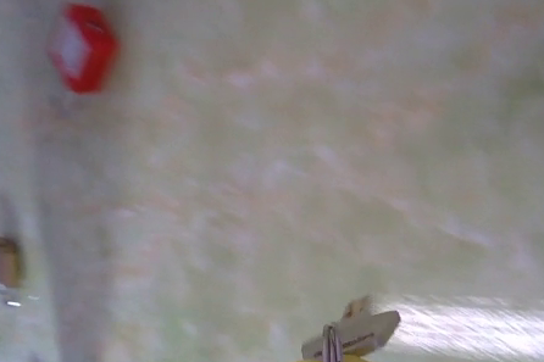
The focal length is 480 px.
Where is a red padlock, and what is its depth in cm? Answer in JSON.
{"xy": [84, 43], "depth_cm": 30.2}
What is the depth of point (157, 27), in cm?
28.7
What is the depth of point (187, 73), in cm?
27.8
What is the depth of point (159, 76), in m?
0.294
